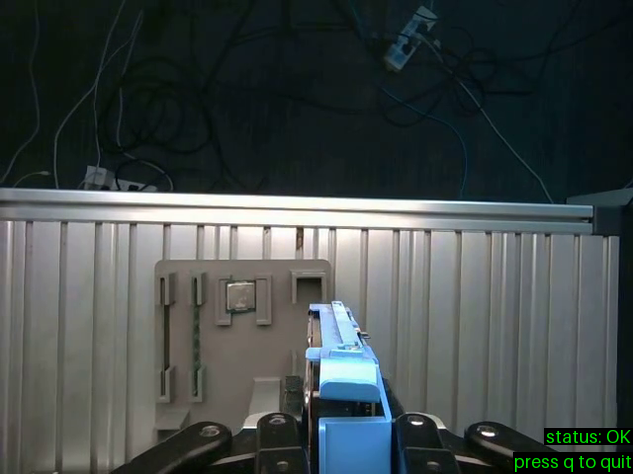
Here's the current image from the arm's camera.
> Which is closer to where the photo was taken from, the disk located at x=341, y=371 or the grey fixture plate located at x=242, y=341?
the disk
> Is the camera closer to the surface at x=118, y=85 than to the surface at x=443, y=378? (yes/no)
no
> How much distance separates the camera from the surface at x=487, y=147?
1347 mm
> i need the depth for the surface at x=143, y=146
1271 mm
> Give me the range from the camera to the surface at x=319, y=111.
1303 mm
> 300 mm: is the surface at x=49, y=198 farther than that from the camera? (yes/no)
yes
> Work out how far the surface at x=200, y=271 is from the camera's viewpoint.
455 mm
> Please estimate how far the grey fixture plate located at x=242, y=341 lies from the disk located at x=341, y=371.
366 mm
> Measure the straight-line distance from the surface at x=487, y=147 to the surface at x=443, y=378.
1082 mm
